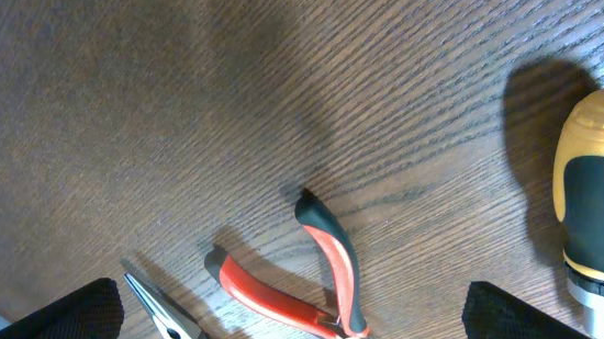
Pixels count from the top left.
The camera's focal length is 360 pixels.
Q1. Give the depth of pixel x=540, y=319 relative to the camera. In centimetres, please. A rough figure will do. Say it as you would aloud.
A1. Seven centimetres

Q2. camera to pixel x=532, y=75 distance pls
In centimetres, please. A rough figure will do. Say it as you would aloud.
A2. Twelve centimetres

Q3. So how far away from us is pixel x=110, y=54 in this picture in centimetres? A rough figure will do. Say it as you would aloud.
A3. Fifteen centimetres

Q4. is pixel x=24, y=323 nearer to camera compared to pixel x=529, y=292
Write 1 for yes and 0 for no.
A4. 1

